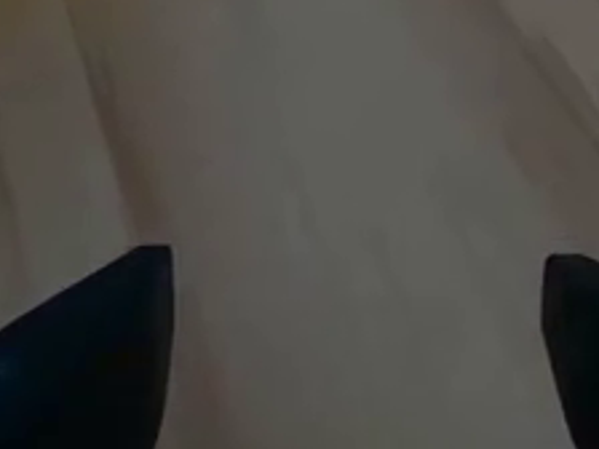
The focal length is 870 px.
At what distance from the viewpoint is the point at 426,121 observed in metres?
0.24

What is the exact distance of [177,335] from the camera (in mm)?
268

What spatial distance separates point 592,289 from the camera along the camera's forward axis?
95mm

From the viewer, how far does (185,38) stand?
0.30 metres

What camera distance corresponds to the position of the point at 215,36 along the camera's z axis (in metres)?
0.29

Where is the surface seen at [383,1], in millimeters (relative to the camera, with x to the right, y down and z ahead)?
(26, -68, 259)

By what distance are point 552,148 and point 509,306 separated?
0.136 ft

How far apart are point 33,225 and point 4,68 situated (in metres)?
0.08

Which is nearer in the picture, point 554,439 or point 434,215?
point 554,439

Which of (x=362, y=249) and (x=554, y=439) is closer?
(x=554, y=439)

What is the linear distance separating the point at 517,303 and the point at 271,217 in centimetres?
7.9

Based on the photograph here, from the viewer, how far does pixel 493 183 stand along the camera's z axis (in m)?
0.23

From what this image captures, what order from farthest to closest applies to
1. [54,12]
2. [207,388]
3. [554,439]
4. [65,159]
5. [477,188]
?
[54,12], [65,159], [207,388], [477,188], [554,439]

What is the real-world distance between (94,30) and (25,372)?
0.27m

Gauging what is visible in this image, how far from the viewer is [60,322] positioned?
0.08m

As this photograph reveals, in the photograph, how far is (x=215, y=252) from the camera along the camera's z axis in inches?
10.59

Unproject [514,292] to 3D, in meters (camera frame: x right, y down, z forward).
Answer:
(0.053, 0.016, 0.217)

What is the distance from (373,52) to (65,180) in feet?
0.41

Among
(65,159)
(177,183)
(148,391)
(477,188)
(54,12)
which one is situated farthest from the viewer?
(54,12)

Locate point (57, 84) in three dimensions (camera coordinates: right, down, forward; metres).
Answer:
(-0.093, -0.054, 0.329)

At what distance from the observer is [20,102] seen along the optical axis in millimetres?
338

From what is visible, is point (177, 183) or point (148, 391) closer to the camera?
point (148, 391)

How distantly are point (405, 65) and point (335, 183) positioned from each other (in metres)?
0.04
